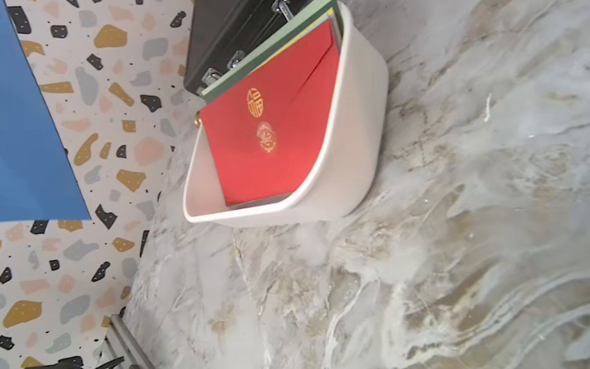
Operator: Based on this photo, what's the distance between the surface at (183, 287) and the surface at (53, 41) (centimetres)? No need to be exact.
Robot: 49
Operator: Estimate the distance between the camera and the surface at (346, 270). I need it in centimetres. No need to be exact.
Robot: 30
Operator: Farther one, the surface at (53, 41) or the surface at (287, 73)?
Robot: surface at (53, 41)
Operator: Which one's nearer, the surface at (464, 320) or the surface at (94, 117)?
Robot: surface at (464, 320)
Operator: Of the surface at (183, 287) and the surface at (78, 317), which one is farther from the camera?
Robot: surface at (78, 317)
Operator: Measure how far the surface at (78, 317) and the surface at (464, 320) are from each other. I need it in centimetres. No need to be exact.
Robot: 74
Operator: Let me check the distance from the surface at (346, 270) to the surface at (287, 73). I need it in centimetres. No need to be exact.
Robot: 16
